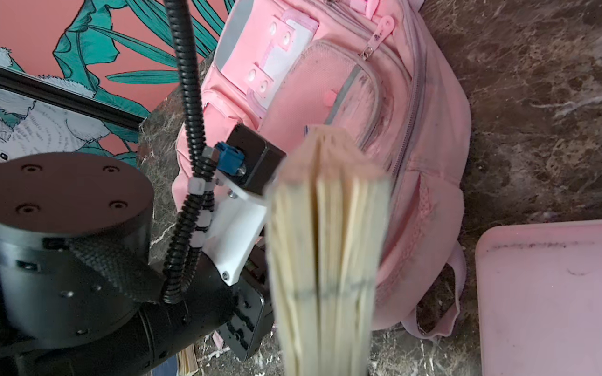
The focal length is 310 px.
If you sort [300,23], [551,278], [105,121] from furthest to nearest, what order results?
[105,121]
[300,23]
[551,278]

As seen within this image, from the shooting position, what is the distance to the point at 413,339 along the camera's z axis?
0.25 metres

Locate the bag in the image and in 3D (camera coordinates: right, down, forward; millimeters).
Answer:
(319, 70), at (20, -110, 320)

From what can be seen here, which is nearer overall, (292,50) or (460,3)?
(460,3)

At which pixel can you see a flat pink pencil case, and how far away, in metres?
[576, 346], 0.157 metres

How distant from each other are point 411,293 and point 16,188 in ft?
0.72

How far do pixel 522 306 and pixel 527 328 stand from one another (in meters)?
0.01

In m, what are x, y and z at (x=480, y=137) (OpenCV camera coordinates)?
(0.147, -0.038, 0.245)

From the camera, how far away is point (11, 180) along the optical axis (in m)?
0.13

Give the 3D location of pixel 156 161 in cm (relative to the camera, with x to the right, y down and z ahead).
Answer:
(-31.9, -5.4, 73.6)

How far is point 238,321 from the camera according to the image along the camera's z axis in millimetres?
228

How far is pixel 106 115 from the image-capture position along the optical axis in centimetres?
84.8

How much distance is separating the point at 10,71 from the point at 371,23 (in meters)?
0.81

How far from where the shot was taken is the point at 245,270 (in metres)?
0.22

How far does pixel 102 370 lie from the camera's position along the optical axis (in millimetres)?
162

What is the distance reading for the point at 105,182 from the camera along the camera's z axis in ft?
0.48

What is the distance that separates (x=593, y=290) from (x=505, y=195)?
8.2 cm

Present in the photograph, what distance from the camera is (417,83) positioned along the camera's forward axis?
229mm
